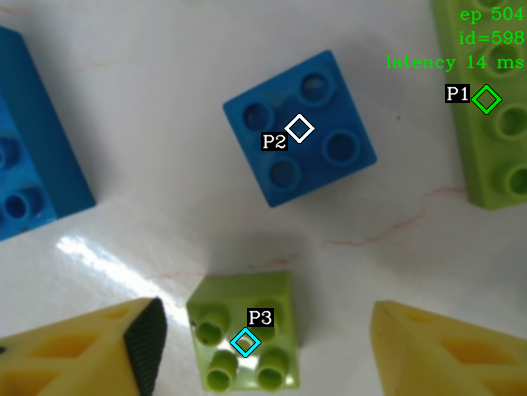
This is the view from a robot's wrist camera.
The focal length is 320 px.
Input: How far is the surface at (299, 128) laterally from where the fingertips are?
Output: 8 mm to the right
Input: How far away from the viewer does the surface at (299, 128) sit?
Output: 83 mm
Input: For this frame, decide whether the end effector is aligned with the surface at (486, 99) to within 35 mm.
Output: no
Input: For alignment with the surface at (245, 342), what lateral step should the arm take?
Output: 6 mm to the left
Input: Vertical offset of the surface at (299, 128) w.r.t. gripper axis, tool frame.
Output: 51 mm up
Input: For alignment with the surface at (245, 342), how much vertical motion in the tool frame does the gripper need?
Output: 10 mm down
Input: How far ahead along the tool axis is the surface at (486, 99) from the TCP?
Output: 22 mm
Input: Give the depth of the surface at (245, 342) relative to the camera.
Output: 97 mm
